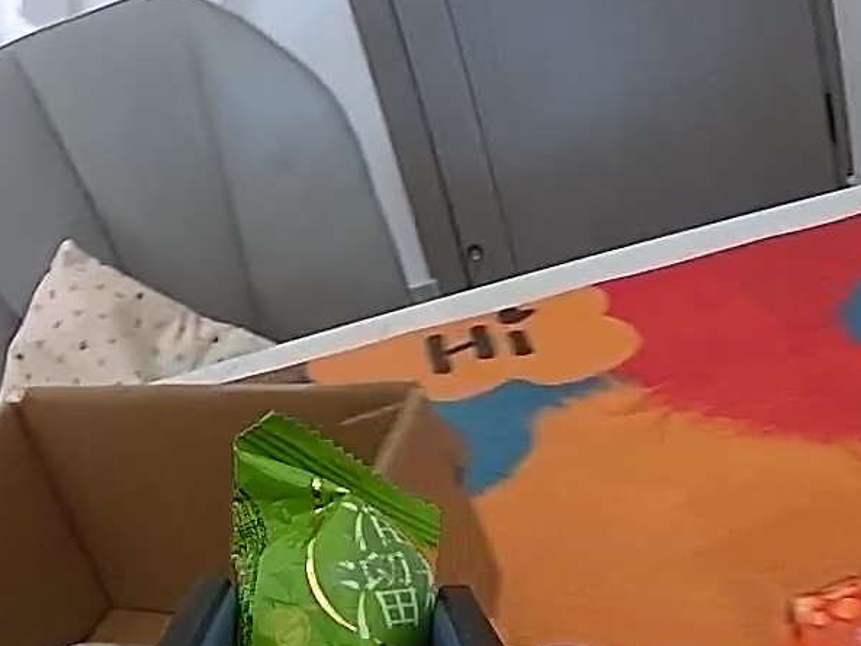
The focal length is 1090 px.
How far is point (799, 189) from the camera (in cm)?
198.8
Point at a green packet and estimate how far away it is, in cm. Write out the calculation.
Location: (336, 582)
Edges: (240, 607), (431, 601)
Apparent size = √((431 − 240)² + (607 − 601)²) = 191 px
Physical size ≈ 2.4 cm
Depth = focal length × physical size / apparent size = 1090 × 2.4 / 191 = 13.7 cm
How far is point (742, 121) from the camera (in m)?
1.93
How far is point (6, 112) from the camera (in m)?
0.95
